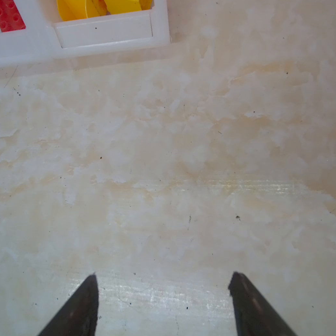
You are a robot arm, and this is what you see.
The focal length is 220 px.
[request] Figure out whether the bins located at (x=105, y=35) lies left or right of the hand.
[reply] left
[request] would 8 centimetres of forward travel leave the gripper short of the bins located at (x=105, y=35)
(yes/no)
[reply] yes
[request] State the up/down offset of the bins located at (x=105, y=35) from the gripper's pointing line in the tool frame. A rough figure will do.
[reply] up by 10 centimetres
